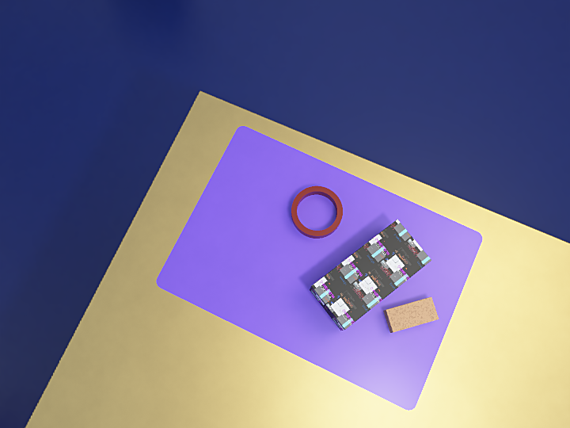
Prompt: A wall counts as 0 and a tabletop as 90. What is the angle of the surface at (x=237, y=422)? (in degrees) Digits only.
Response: 90

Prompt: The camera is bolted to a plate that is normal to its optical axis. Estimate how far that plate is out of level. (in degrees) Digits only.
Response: 14

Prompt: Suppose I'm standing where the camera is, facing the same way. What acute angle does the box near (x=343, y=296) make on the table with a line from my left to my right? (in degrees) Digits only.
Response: 38

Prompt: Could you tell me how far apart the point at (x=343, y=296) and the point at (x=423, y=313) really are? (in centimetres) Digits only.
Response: 15.6

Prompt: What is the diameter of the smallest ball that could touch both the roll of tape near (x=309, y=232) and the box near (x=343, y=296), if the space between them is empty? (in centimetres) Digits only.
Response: 5.8

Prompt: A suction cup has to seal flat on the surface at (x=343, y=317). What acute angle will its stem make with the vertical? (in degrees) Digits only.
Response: 1

